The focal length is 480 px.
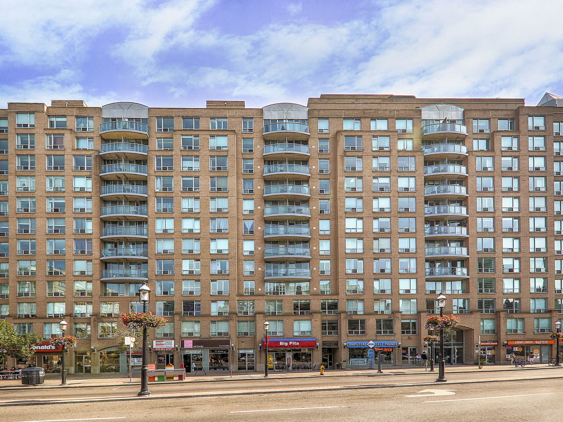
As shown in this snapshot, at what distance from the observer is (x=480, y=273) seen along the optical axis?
57187mm

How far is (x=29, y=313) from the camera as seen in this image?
52775 millimetres

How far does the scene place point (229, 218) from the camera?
5507 cm

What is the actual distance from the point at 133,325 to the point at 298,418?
1903 cm

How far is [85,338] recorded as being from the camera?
173 ft

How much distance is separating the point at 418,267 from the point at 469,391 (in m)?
32.9

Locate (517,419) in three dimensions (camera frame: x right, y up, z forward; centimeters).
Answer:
(738, -652, 1509)

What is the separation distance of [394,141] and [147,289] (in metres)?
38.7

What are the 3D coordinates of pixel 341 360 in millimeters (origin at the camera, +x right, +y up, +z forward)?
(6602, -16515, 53010)

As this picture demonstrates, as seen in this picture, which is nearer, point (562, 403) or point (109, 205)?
point (562, 403)

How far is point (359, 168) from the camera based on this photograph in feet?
187

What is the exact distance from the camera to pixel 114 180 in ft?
185

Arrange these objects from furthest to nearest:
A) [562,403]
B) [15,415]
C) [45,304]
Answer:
[45,304]
[15,415]
[562,403]

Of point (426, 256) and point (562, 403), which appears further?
point (426, 256)

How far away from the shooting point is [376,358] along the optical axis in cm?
5368

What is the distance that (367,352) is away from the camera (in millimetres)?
53540

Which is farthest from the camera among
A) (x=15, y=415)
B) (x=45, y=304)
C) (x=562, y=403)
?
(x=45, y=304)

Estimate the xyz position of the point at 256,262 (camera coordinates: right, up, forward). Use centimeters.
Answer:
(-286, -601, 5569)

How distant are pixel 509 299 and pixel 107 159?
50.4m

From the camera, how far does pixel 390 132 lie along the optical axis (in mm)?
57262

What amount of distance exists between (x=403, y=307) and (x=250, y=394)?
34.7 meters

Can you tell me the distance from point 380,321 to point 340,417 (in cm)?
3913

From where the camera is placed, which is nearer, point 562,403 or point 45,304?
point 562,403
